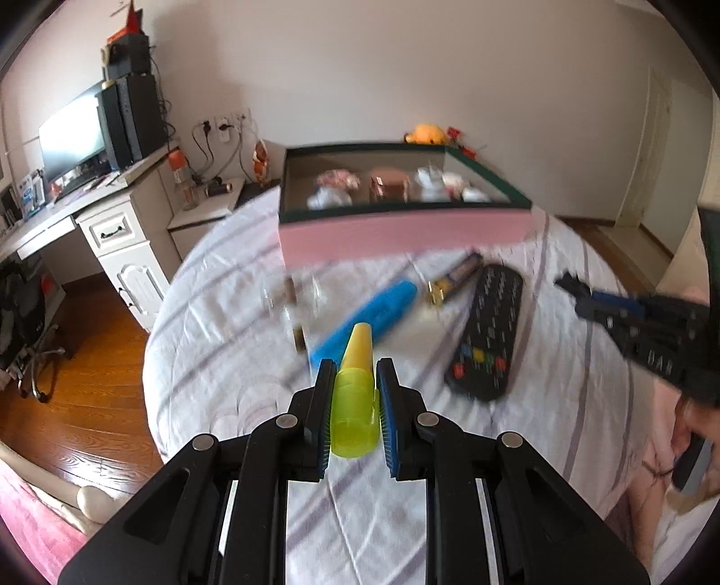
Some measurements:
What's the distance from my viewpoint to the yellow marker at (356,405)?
It's roughly 0.092 m from the lens.
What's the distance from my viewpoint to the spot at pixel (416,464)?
It's roughly 0.061 m from the lens.
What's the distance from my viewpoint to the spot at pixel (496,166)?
It's roughly 1.398 m from the lens.
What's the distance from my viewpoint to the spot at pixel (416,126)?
It's roughly 1.181 m from the lens.
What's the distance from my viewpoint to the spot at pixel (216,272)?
It's roughly 0.250 m from the lens.
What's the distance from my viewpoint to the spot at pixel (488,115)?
It's roughly 1.165 m from the lens.
